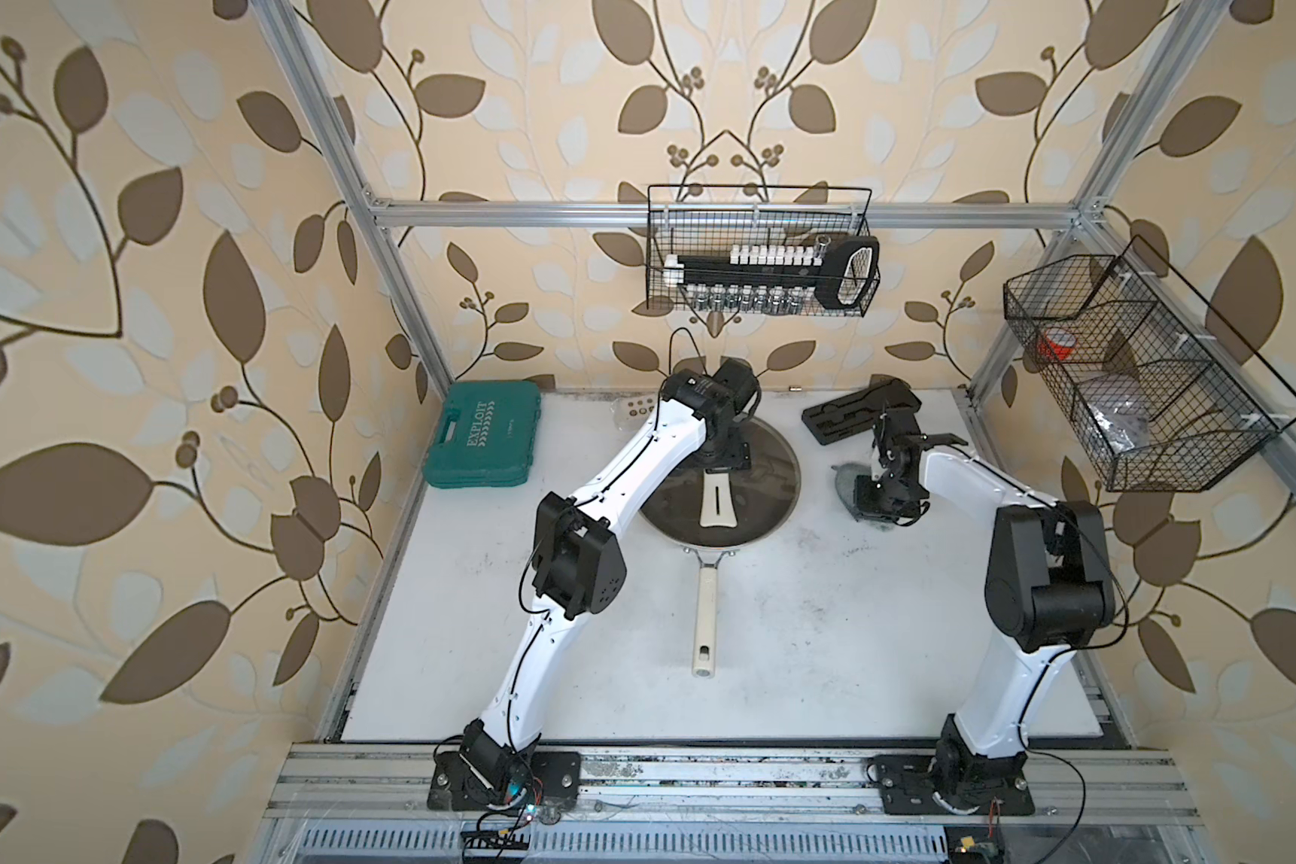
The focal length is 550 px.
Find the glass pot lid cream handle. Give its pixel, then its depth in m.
(709, 509), 0.870 m
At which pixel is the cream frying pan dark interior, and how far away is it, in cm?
(707, 549), 91.0 cm
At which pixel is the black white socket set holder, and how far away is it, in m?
(752, 279), 0.872 m
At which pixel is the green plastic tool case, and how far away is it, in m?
(490, 430), 1.092 m
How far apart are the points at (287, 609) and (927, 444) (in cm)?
89.6
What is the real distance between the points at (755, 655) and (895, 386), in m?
0.68
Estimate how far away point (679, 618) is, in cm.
90.4
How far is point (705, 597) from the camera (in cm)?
81.9
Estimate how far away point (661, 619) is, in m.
0.90
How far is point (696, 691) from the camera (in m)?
0.83
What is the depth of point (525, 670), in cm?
63.2
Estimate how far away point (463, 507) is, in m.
1.07
